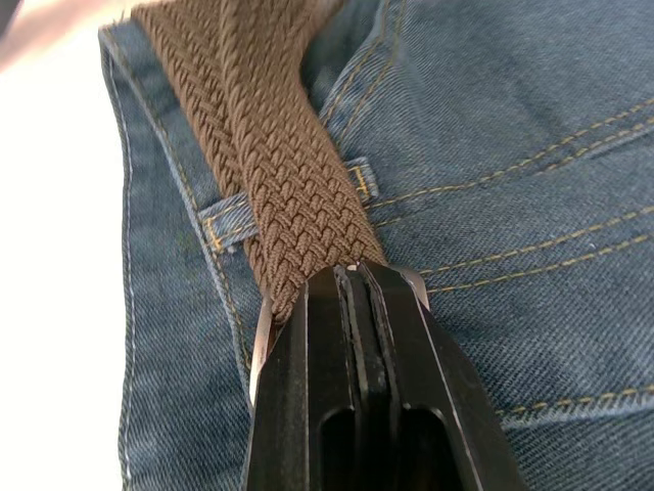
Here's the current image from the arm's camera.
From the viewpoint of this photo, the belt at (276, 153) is 4.2 inches away.
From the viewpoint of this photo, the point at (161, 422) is 3.6 inches away.
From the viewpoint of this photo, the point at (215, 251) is 4.3 inches away.
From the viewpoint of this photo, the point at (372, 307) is 2.8 inches away.
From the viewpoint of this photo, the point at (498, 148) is 5.0 inches away.
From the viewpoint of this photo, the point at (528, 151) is 4.9 inches away.
